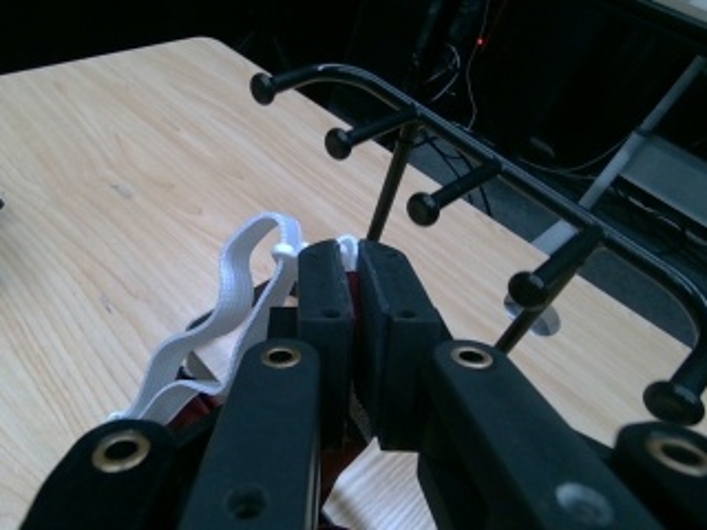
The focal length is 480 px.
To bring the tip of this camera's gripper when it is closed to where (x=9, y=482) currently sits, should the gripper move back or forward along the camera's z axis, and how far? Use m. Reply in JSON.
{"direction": "forward", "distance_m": 0.121}

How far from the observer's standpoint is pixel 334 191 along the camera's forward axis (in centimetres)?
47.4

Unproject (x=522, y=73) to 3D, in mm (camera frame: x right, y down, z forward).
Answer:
(541, -618, 1605)

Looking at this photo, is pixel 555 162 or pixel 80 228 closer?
pixel 80 228

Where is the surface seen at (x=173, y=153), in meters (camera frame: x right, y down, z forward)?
(-0.177, -0.109, 0.455)

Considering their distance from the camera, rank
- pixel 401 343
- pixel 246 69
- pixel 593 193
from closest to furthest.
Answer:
pixel 401 343 → pixel 246 69 → pixel 593 193

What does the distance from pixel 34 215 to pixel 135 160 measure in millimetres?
108

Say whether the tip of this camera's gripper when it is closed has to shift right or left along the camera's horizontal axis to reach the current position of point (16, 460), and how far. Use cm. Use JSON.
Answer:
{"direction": "left", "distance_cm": 18.0}

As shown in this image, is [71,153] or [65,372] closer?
[65,372]

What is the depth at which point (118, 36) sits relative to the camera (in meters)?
1.081

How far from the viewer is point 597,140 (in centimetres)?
177.6

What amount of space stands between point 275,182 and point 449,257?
179 millimetres

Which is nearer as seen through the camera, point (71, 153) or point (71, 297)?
point (71, 297)

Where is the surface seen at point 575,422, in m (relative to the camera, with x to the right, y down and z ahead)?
(0.157, 0.113, 0.356)

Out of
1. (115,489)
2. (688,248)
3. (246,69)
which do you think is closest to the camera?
(115,489)

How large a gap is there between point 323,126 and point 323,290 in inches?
19.42

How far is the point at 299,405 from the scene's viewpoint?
61 millimetres

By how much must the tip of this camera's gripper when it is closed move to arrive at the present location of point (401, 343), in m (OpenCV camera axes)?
(0.009, 0.004, -0.034)

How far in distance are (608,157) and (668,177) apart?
313 millimetres

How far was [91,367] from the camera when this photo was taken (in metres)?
0.287

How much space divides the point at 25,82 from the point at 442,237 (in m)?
0.462

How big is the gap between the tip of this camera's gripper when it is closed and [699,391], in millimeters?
102

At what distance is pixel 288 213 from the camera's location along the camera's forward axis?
0.434m

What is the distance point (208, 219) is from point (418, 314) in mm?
354

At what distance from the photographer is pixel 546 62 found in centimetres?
148.4

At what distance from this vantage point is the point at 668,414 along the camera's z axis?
0.448 ft

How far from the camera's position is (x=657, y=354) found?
42.8 cm
